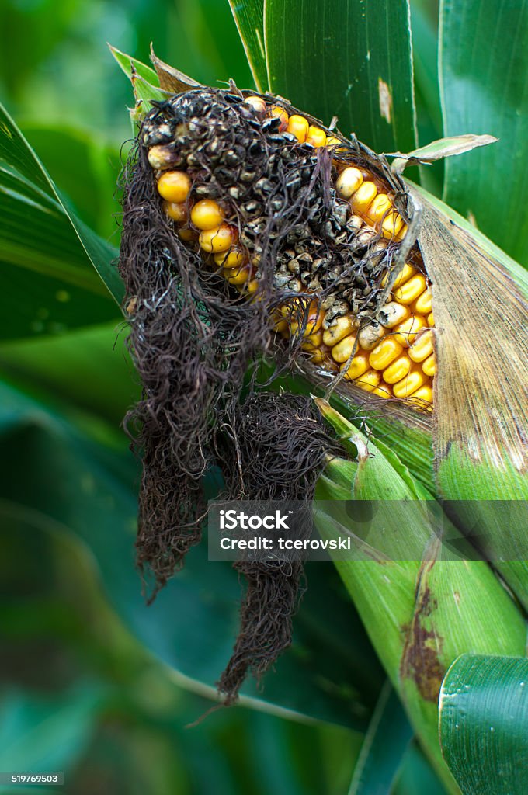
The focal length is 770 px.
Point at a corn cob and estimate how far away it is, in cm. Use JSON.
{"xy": [325, 321], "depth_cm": 22.3}
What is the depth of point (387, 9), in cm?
24.9
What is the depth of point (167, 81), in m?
0.217
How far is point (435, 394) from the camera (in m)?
0.221
